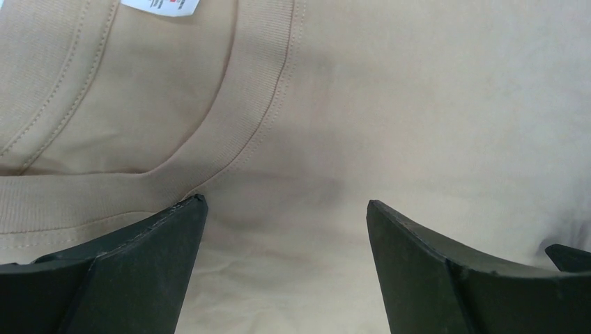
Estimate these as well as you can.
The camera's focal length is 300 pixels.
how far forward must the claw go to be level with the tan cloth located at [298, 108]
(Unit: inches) 1.7in more.
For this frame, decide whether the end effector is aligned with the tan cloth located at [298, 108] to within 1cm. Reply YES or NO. NO
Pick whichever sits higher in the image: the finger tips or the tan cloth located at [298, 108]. In the image, the tan cloth located at [298, 108] appears higher than the finger tips.
